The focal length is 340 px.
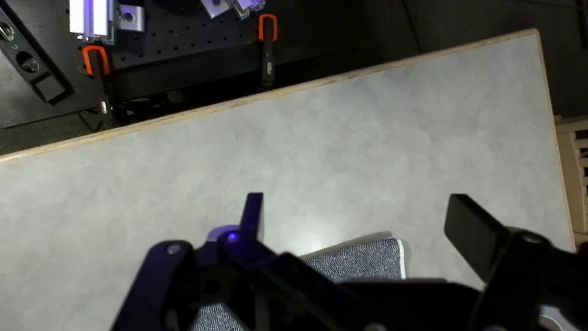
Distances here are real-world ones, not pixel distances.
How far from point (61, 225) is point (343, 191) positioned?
427mm

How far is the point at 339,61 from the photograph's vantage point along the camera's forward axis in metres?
0.596

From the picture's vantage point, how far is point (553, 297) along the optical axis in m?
0.116

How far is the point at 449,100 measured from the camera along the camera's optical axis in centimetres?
62.3

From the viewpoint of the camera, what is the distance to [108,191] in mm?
488

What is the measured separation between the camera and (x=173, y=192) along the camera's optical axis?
1.673ft

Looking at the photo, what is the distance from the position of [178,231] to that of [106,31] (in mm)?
295

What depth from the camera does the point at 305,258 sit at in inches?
22.14

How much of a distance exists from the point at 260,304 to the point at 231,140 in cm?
44.8

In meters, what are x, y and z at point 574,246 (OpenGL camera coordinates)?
(0.613, -0.174, -0.743)

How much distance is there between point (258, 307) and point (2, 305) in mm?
559

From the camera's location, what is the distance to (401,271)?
0.603 metres

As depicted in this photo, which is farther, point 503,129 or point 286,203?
point 503,129

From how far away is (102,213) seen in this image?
1.599 feet

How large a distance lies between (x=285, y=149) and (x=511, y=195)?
478 mm

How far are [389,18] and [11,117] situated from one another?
4.397 feet

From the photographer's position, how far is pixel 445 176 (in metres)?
0.633

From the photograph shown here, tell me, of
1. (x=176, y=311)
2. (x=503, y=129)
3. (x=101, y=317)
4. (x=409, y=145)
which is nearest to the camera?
(x=176, y=311)

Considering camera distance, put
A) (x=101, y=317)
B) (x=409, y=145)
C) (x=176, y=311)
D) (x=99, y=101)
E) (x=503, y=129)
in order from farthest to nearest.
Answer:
(x=503, y=129), (x=409, y=145), (x=101, y=317), (x=99, y=101), (x=176, y=311)

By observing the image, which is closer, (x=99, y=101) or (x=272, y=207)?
(x=99, y=101)

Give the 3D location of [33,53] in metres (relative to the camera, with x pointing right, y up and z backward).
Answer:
(-0.349, 0.151, -0.449)

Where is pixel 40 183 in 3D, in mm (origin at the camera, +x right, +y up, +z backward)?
(-353, -22, -466)
